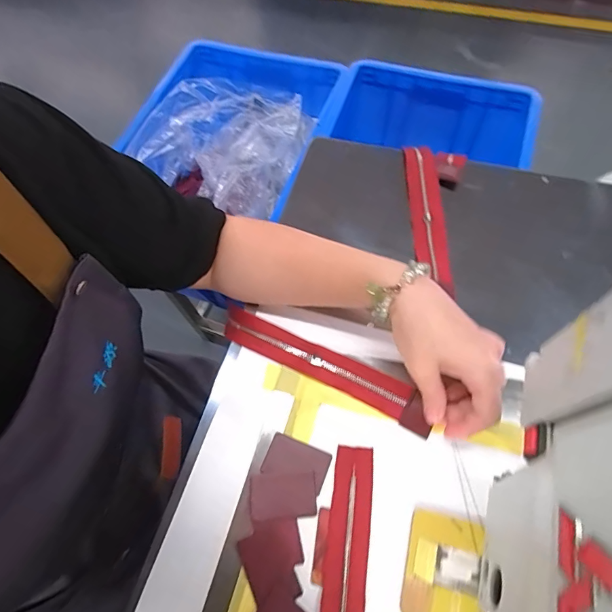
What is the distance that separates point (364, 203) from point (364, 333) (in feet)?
0.553

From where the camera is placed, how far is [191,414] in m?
0.504

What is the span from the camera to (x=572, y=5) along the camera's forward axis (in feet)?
5.885

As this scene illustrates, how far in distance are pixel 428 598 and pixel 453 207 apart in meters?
0.370

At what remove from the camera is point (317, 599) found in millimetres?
300

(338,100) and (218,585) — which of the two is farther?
(338,100)

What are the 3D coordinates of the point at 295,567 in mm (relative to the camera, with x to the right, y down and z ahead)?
(-8, 197, 311)

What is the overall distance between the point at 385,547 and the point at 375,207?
334mm

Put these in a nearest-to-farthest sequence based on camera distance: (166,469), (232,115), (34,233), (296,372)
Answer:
(34,233) < (296,372) < (166,469) < (232,115)

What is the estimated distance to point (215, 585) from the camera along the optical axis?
0.311m

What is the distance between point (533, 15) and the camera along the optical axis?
187.9 centimetres

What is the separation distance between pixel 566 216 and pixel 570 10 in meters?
2.057

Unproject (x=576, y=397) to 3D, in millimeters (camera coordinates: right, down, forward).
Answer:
(116, 39, 177)

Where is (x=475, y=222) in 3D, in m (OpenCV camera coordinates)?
(0.191, -0.093, 0.464)

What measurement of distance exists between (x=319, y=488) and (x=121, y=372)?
7.36 inches

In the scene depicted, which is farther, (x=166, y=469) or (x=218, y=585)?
(x=166, y=469)

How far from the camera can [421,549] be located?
30.6 centimetres

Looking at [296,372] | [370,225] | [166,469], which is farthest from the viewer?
[370,225]

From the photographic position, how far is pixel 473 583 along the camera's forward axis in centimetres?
29.5

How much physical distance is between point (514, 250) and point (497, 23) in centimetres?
205.1

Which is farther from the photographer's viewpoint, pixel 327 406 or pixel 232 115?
pixel 232 115

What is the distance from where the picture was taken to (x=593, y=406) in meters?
0.164

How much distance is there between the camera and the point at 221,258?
0.391 m
